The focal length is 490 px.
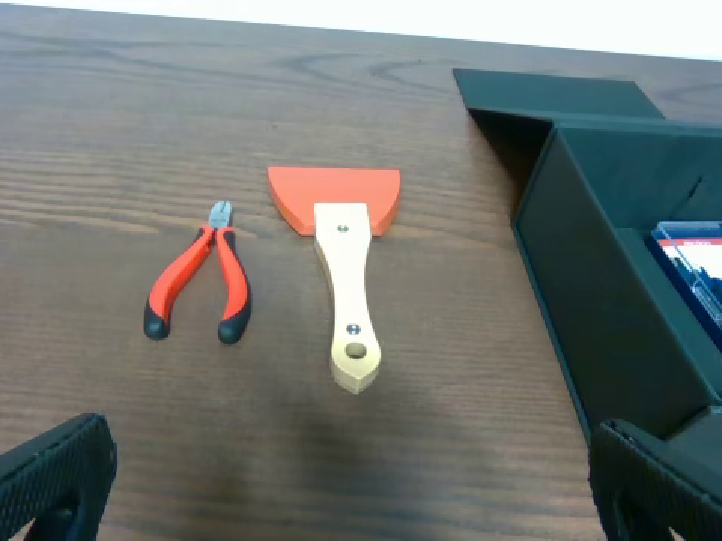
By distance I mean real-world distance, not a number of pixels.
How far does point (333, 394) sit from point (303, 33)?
43.5 centimetres

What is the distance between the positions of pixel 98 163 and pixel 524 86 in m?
0.397

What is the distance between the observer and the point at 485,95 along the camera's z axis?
0.470 metres

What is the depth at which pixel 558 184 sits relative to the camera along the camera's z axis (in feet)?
0.908

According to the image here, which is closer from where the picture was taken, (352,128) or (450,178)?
(450,178)

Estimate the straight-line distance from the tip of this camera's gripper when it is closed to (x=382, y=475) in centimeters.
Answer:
13.7

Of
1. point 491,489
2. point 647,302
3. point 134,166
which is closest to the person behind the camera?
point 647,302

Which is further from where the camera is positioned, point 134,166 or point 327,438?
point 134,166

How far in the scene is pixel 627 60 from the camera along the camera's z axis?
1.852 ft

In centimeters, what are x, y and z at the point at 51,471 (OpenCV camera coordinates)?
(-4.9, 3.2, 7.6)

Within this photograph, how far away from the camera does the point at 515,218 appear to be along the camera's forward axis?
33.8 centimetres

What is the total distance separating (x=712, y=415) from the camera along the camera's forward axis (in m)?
0.170

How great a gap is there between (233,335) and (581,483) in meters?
0.182

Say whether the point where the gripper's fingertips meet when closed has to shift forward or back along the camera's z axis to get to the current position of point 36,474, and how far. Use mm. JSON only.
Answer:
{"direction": "back", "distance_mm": 23}

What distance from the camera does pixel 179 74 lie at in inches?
17.66

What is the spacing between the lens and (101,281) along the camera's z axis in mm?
277

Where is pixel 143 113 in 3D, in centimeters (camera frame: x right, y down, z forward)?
(-17.9, -12.9, 39.8)

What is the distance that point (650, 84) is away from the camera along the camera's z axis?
526 millimetres

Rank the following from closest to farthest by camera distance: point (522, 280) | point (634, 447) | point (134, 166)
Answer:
1. point (634, 447)
2. point (522, 280)
3. point (134, 166)

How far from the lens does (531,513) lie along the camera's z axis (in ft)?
0.701

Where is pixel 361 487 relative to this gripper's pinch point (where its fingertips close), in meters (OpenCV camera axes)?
(0.002, 0.062, 0.119)

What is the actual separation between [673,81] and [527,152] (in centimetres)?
26.4

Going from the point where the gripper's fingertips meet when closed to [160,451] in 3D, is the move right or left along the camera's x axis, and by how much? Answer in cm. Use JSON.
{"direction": "left", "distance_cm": 8.8}

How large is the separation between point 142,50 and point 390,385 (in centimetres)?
42.3

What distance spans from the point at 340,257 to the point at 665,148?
211 mm

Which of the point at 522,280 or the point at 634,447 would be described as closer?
the point at 634,447

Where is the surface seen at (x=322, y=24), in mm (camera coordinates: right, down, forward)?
(-44, -279, 552)
